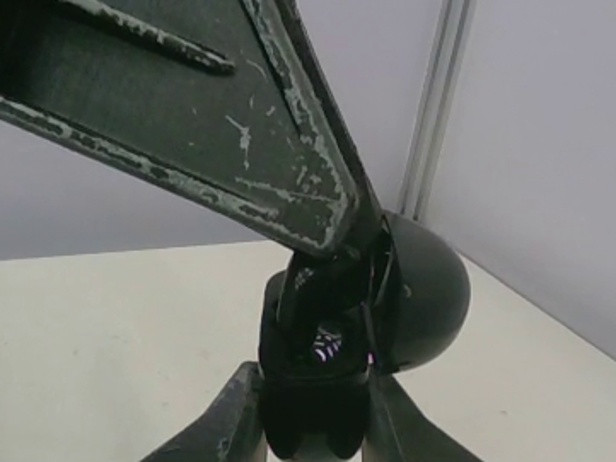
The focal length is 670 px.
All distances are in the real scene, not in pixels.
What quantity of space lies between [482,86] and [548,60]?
0.338 feet

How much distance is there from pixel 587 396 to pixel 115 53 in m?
0.563

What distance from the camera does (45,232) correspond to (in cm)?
73.8

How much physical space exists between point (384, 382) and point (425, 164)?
2.656 feet

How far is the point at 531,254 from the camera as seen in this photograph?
76.8 cm

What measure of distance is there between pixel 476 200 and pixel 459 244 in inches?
2.63

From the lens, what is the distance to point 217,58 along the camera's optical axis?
0.119 m

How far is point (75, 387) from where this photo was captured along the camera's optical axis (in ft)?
1.588

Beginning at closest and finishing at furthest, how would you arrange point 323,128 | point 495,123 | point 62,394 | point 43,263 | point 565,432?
point 323,128, point 62,394, point 565,432, point 43,263, point 495,123

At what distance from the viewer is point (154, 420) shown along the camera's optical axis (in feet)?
1.517

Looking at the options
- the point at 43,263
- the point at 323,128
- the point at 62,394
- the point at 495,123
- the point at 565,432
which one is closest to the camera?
the point at 323,128

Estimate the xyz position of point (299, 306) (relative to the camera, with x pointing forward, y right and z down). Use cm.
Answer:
(12.1, -0.1, 1.4)

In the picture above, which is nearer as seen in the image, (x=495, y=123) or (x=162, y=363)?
(x=162, y=363)

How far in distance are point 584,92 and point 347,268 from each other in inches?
26.12

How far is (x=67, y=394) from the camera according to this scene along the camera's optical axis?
0.475 metres

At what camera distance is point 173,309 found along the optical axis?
1.996 ft

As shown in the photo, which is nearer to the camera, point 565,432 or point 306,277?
point 306,277

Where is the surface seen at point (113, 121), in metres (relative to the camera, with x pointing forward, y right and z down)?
(0.123, -0.035, -0.019)

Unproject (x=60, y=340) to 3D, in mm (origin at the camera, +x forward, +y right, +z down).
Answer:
(537, -201, 89)

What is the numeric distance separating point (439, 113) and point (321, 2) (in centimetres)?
21.9

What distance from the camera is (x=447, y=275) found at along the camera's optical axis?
0.121 m

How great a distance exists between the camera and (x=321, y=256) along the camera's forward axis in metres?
0.117

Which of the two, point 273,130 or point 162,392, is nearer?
point 273,130
